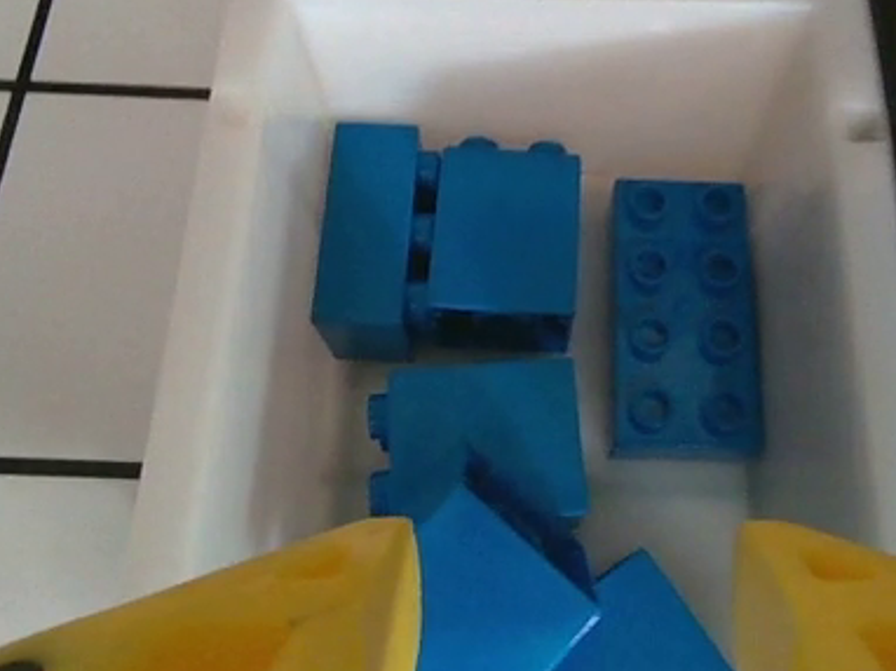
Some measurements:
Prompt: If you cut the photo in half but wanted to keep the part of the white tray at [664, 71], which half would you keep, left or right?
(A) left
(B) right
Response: B

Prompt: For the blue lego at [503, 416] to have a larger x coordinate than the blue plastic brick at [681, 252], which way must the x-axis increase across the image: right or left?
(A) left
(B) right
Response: A

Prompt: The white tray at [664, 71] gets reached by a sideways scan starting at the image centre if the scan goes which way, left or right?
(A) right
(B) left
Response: A

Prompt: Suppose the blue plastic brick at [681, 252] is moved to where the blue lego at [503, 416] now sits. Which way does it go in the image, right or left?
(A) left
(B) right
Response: A

